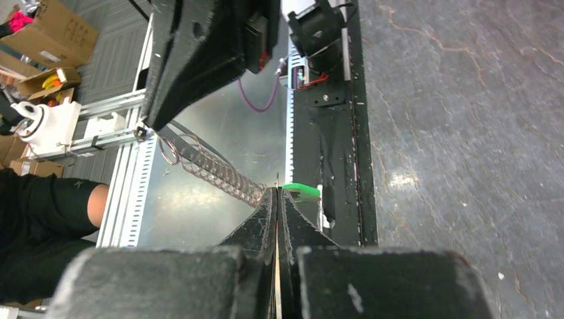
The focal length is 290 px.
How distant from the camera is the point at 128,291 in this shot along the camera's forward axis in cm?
3.0

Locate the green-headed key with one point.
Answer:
(300, 193)

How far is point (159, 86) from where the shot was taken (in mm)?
178

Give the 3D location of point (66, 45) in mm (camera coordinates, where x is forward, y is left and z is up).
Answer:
(2402, 1818, 972)

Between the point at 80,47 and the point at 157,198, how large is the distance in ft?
8.618

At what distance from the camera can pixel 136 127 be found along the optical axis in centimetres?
69.3

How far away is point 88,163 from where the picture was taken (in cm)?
209.0

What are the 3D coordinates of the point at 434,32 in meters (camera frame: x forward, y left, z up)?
(0.514, -0.278, 0.232)

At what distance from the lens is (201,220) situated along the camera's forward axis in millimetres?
570

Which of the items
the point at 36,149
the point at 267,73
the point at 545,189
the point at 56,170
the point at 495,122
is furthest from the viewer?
the point at 56,170

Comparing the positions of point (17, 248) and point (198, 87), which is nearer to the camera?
point (198, 87)

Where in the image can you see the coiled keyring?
[213,169]

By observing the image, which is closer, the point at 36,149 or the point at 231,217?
the point at 231,217

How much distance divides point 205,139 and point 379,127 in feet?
1.203

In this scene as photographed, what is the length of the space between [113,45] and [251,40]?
9.474 feet

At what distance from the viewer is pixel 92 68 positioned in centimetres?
250.6

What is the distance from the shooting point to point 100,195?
825mm

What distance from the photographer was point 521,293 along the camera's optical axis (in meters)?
0.357

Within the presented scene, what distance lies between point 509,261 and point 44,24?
313.8 cm
